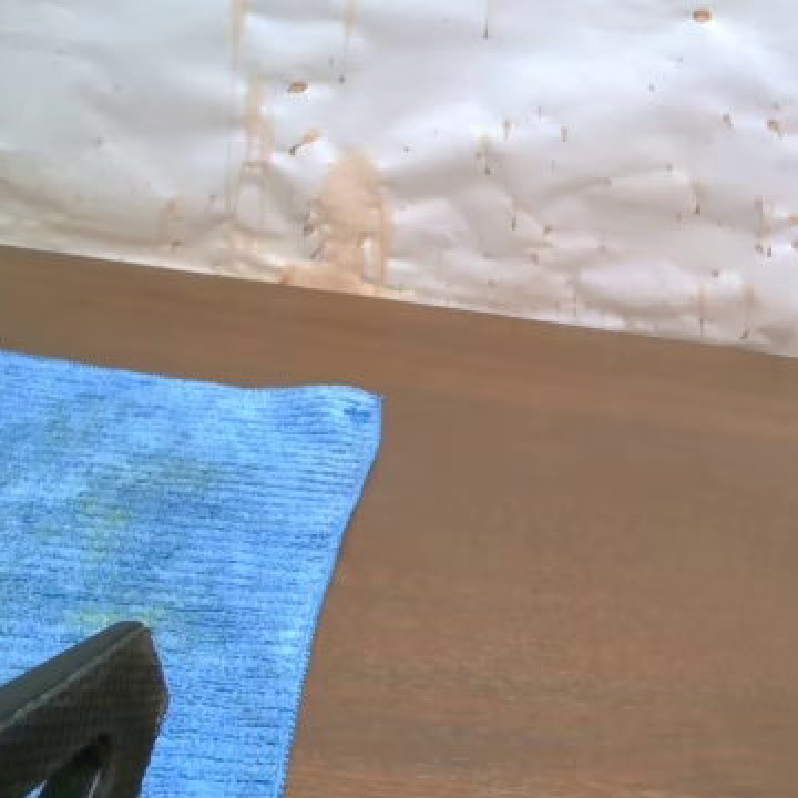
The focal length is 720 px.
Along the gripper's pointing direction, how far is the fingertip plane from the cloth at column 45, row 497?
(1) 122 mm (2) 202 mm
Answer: 2
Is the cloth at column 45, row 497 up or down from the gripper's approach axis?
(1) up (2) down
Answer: 2
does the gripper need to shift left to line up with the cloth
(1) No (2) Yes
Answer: 2
